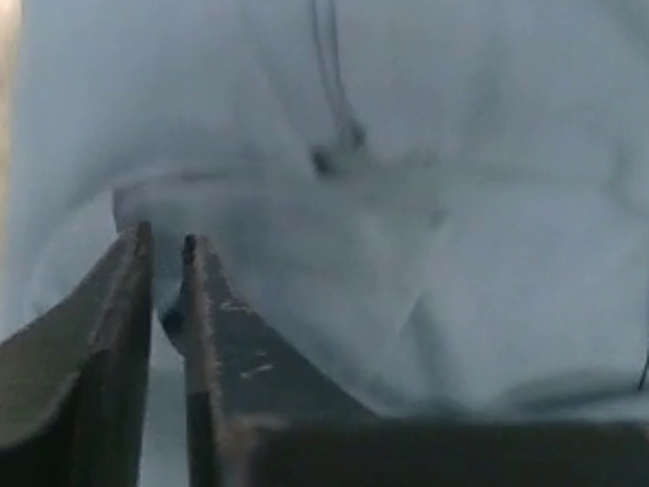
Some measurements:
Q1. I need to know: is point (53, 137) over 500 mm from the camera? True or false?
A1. False

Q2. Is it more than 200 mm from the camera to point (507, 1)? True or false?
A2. True

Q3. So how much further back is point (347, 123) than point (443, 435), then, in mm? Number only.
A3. 209

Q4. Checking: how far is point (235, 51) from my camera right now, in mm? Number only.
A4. 228

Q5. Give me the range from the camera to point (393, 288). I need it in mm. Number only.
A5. 259

